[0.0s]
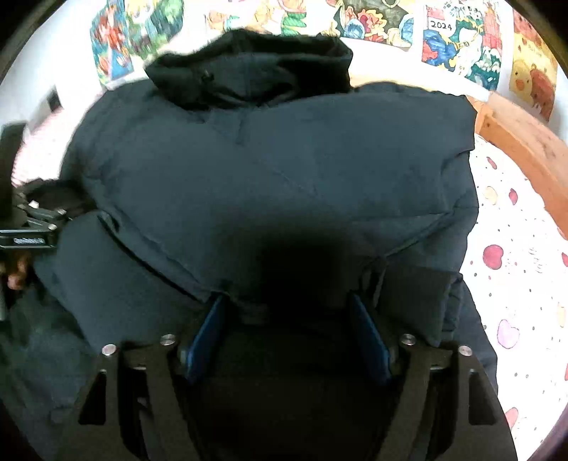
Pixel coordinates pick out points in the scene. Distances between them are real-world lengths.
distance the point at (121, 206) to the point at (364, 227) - 178 mm.
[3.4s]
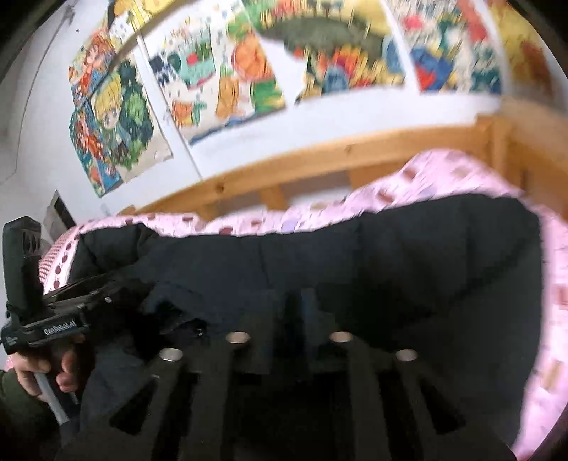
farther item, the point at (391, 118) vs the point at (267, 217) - The point at (391, 118).
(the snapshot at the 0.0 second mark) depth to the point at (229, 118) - 206 mm.
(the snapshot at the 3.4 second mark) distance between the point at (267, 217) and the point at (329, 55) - 344 mm.
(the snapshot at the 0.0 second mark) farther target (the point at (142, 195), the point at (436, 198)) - The point at (142, 195).
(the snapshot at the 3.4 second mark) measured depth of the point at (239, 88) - 365 mm.
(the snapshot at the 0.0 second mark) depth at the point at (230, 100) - 212 mm.
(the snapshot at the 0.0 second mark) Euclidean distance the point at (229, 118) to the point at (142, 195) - 129 mm.
